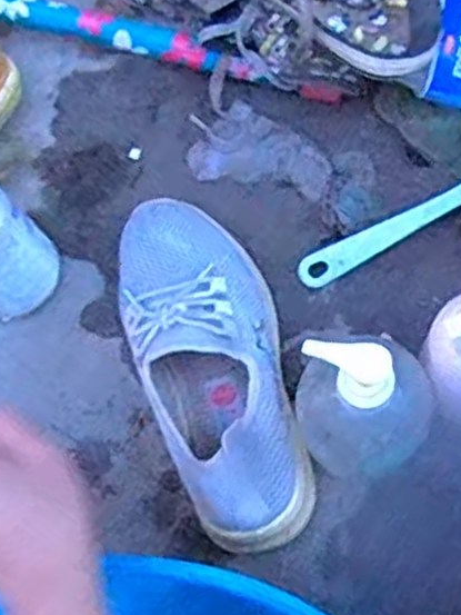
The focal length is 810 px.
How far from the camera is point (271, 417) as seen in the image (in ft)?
1.565

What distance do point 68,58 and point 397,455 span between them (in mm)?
406

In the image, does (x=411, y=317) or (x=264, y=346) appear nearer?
(x=264, y=346)

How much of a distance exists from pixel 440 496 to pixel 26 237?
1.041 ft

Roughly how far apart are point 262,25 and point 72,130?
16.7cm

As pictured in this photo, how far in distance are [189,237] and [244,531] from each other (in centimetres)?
19.3

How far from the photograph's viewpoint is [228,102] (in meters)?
0.615

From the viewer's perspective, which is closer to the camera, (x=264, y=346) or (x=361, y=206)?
(x=264, y=346)

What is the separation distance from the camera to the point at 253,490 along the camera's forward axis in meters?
0.469

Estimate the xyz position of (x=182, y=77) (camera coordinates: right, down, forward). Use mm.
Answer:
(-35, -177, 633)

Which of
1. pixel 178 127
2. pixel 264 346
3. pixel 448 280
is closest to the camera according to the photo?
pixel 264 346

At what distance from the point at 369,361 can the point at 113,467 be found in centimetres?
23.1

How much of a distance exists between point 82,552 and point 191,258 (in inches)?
8.68

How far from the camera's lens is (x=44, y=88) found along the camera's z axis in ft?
2.139

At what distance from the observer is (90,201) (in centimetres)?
61.2

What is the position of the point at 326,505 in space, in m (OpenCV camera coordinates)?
(0.062, 0.127, 0.515)

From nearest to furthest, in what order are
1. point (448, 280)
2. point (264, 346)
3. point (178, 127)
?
point (264, 346) < point (448, 280) < point (178, 127)

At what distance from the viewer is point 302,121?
23.73 inches

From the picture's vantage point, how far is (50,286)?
0.575m

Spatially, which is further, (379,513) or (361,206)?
(361,206)

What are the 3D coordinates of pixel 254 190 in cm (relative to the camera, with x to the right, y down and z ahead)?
(1.9, -8.5, 59.3)

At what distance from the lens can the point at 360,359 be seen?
383mm

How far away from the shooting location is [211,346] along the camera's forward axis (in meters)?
0.480
